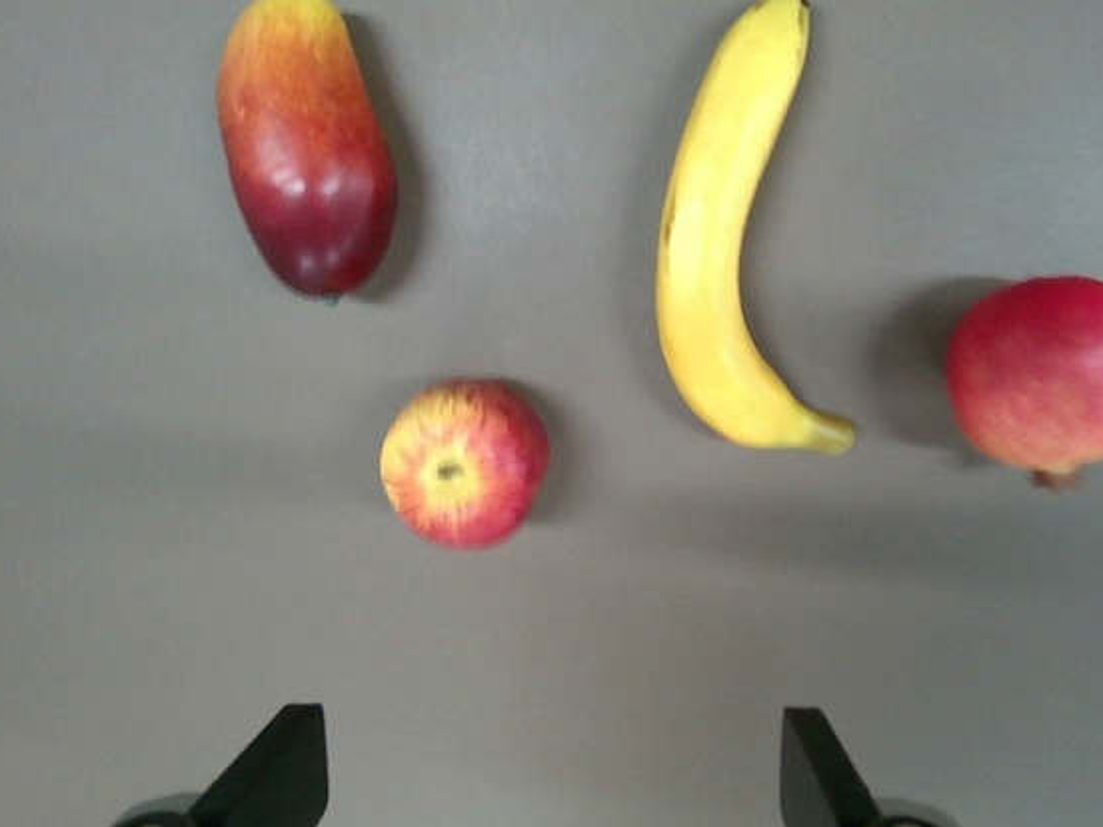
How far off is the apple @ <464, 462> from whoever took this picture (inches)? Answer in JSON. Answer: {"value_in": 12.7}
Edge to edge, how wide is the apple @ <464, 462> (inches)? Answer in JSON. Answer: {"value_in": 2.8}
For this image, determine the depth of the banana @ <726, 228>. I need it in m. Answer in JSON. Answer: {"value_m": 0.313}
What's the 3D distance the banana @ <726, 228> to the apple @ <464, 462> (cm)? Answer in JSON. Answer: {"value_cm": 14.4}
